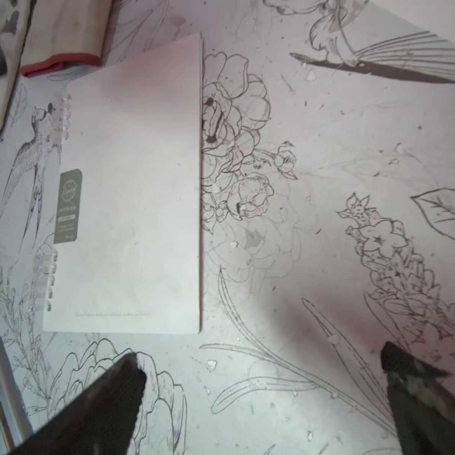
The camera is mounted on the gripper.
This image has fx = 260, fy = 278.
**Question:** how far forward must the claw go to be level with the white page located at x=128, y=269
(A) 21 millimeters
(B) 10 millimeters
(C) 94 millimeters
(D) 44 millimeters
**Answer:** C

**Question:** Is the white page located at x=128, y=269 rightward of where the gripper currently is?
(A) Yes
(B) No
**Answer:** B

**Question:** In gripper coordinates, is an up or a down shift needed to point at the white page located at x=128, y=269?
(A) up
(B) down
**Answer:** B

